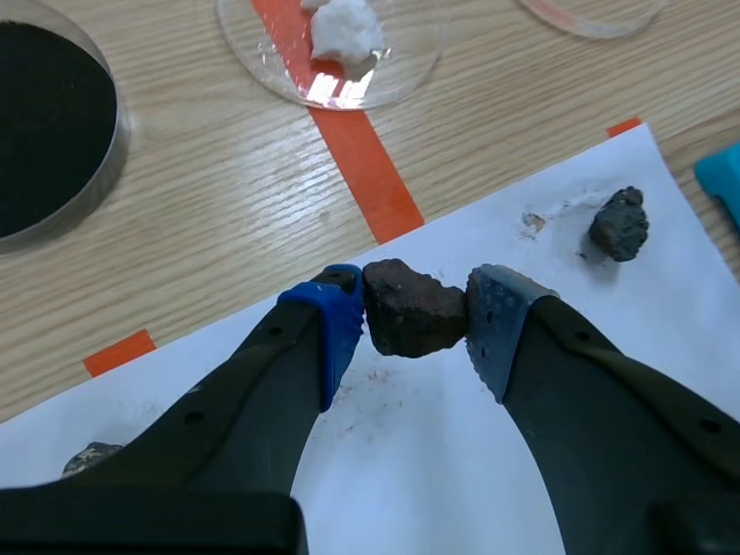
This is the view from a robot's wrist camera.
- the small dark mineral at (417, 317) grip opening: 3 centimetres
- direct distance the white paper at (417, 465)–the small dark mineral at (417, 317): 5 centimetres
